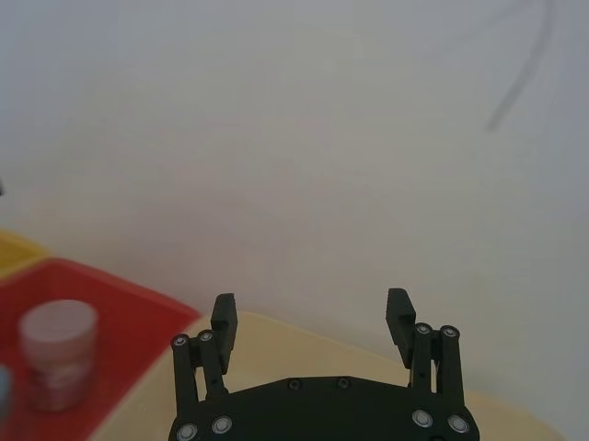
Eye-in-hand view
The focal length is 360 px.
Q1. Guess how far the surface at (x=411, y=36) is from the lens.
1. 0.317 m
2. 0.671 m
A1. 1. 0.317 m

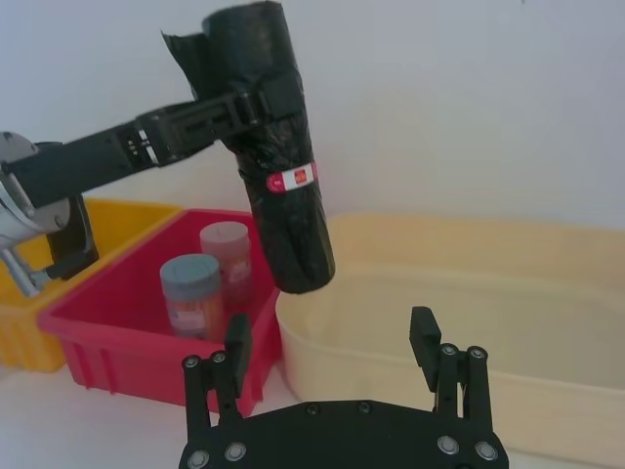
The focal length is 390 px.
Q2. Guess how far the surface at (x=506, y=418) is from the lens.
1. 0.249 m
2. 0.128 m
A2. 1. 0.249 m

